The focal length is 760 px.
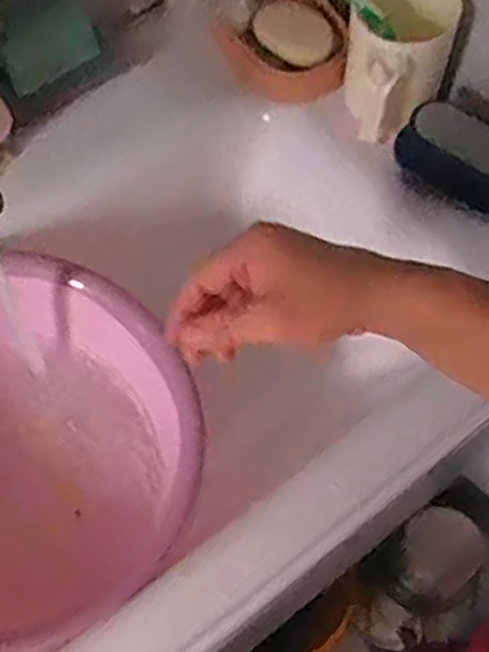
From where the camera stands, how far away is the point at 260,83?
0.695 metres

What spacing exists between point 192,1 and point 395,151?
8.58 inches

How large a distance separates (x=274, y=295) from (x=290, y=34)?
373 mm

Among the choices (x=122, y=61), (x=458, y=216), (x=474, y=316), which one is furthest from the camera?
(x=122, y=61)

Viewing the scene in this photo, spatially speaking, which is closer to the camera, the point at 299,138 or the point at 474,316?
the point at 474,316

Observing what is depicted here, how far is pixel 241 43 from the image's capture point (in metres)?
0.700

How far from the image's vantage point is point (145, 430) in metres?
0.641

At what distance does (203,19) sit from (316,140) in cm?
14.0

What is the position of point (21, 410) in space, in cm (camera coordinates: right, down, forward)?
(-19.3, 7.4, 65.3)

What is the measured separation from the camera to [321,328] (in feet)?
1.378

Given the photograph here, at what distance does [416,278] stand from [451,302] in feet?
0.075

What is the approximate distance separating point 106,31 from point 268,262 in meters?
0.388

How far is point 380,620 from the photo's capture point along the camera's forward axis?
3.885 ft

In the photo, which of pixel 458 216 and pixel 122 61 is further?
pixel 122 61

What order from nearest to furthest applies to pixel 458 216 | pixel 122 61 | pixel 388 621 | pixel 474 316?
1. pixel 474 316
2. pixel 458 216
3. pixel 122 61
4. pixel 388 621

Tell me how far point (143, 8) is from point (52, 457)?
392 millimetres

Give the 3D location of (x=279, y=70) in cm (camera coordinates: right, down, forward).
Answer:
(3.0, -21.6, 69.1)

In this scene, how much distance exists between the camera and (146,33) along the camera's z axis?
2.310 feet

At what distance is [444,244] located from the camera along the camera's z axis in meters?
0.657

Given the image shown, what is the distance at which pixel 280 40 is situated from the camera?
702mm

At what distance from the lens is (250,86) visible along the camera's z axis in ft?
2.295

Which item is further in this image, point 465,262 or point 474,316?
point 465,262

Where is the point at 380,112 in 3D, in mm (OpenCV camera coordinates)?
(105, -162, 617)
